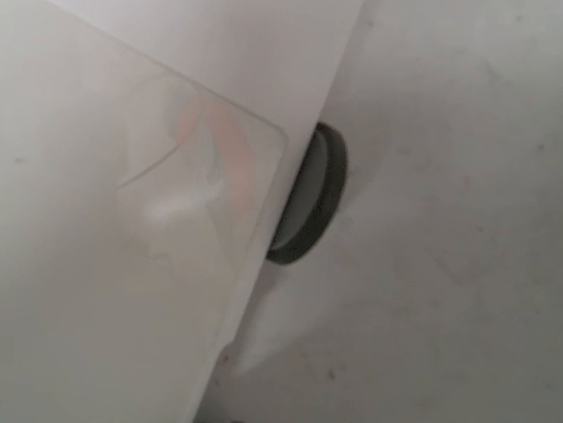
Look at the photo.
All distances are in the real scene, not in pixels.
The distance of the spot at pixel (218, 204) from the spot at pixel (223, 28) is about 38 millimetres.
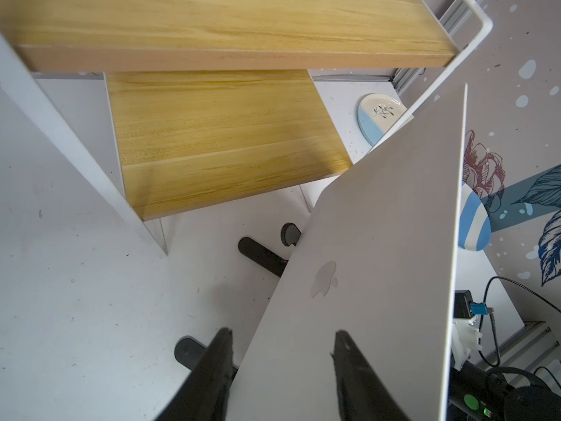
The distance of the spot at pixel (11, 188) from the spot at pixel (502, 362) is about 933 millimetres.
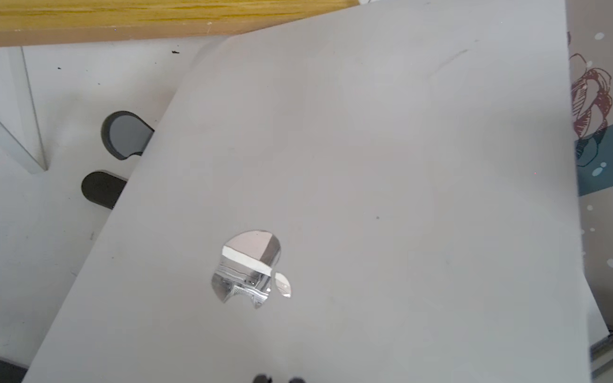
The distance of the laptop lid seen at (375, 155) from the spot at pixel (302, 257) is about 47 millimetres.
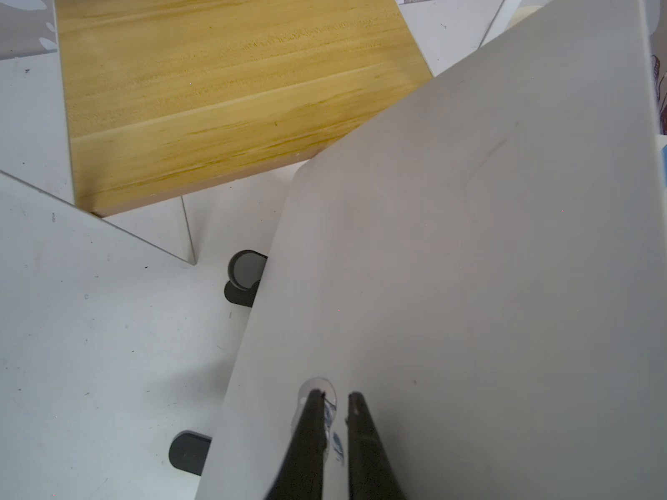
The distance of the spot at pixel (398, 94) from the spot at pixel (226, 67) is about 139 millimetres.
